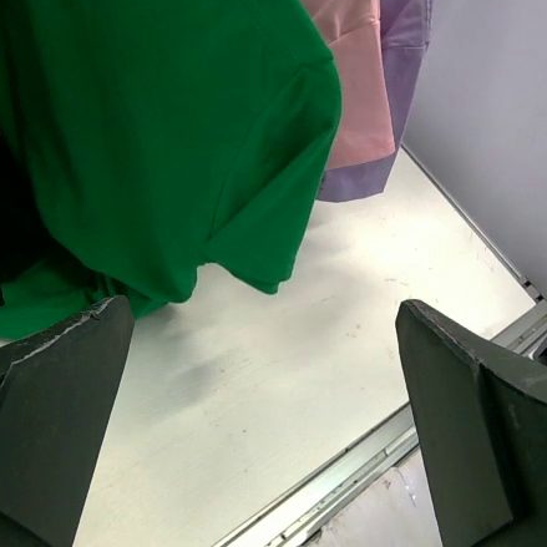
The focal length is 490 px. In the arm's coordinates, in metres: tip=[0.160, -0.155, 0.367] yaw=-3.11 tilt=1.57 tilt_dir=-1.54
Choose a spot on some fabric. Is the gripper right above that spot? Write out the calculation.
Fabric: pixel (411, 35)
Going straight down, the gripper lands at: (111, 521)
Gap right in the picture ≈ 0.160 m
Gap up in the picture ≈ 0.381 m
Picture right, in the arm's axes = (cos(yaw), sin(yaw)) = (cos(-3.11), sin(-3.11)) = (-1.000, -0.032)
Picture up, in the arm's axes = (-sin(yaw), cos(yaw)) = (0.032, -1.000)
Move = gap right × picture right + gap up × picture up = 0.160 × (-1.000, -0.032) + 0.381 × (0.032, -1.000) = (-0.148, -0.386) m
New position = tip + move = (0.160, -0.155) + (-0.148, -0.386) = (0.012, -0.541) m
Distance to move = √((-0.148)² + (-0.386)²) = 0.413 m
Lined up (within 0.02 m)? 0.413 ≥ 0.02, so no
